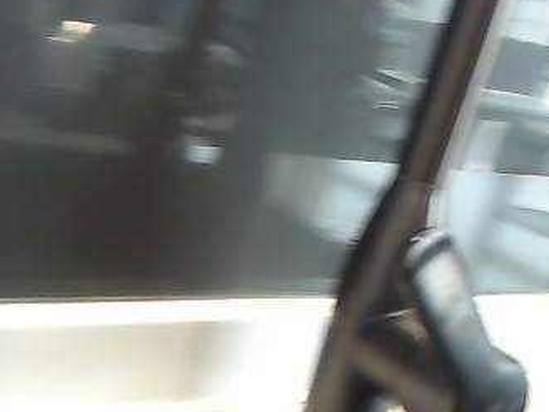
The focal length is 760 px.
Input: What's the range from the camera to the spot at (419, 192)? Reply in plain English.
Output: 0.327 m from the camera.
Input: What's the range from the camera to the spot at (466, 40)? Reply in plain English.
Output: 0.314 m from the camera.
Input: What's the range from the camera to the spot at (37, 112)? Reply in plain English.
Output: 0.305 m from the camera.
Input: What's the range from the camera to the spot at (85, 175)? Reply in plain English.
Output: 0.325 m from the camera.
